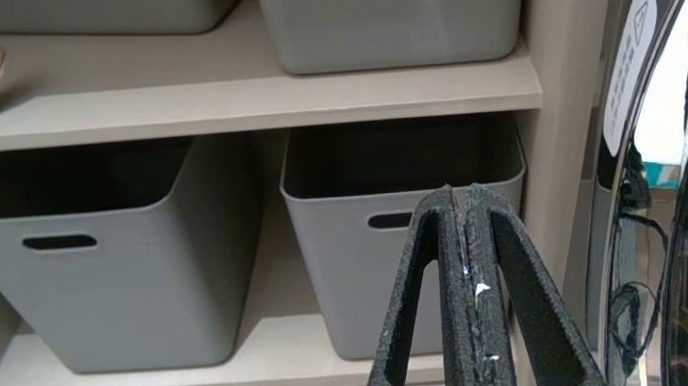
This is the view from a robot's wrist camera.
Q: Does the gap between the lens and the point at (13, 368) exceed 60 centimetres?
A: Yep.
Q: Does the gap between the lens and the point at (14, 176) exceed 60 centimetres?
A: Yep.
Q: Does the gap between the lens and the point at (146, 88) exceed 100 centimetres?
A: Nope.
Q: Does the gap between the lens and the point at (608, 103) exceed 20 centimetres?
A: Yep.
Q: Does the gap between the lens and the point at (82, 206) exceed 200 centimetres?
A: Nope.
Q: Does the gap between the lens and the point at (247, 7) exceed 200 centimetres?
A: Nope.
